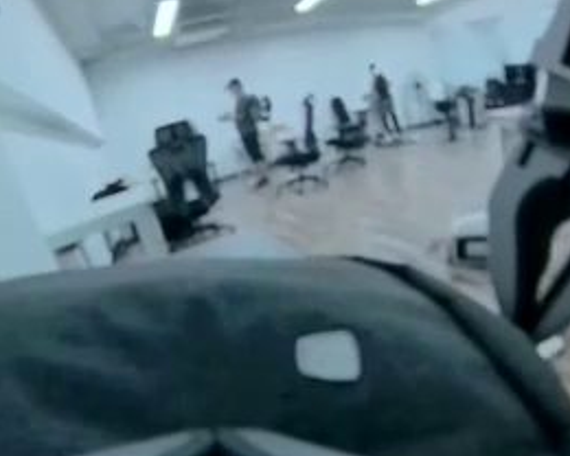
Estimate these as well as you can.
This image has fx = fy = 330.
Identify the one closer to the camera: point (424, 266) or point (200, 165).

Point (424, 266).

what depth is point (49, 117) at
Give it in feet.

6.5 ft.

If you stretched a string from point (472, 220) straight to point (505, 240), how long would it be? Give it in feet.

5.5 ft.

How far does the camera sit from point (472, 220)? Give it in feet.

5.4 ft.

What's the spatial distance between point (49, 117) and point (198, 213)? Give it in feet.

4.8 ft.

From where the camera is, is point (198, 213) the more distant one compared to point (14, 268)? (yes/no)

Yes.

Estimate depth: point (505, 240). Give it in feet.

0.6 ft.

